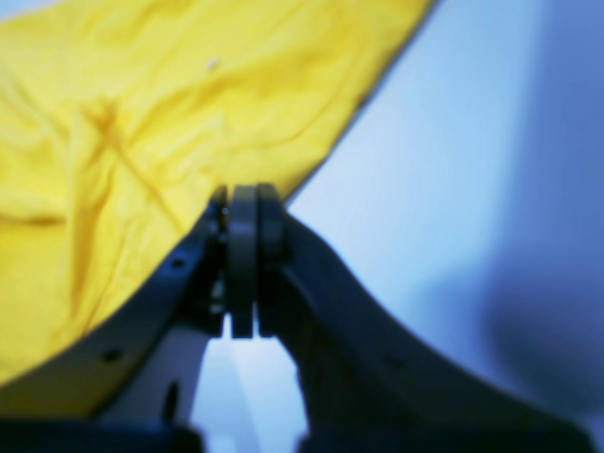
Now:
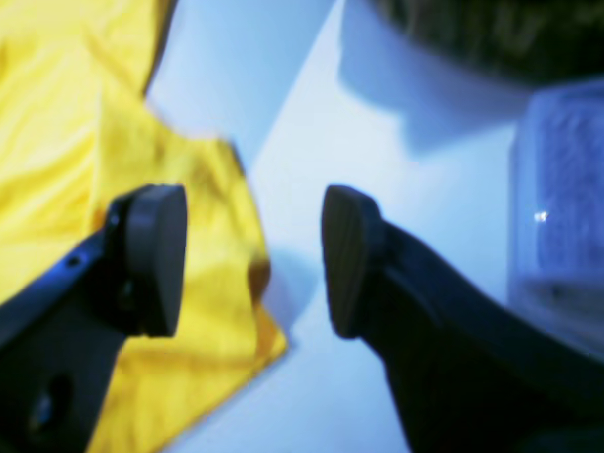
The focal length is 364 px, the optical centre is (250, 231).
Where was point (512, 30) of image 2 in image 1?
out of view
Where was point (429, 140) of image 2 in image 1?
out of view
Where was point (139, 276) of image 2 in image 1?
on the gripper
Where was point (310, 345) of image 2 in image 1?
out of view
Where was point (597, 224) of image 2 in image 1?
out of view
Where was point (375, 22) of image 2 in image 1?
out of view
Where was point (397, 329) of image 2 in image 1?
on the gripper
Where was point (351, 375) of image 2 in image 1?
out of view
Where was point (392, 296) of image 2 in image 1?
on the gripper
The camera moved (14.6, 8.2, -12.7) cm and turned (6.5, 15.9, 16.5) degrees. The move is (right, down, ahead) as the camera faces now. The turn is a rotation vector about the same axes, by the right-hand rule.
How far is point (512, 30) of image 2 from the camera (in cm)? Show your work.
In image 1: out of view, so can't triangulate
Depth by eye ≈ 24.0 cm
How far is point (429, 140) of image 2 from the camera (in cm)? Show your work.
In image 1: out of view, so can't triangulate
Depth by eye ≈ 28.2 cm
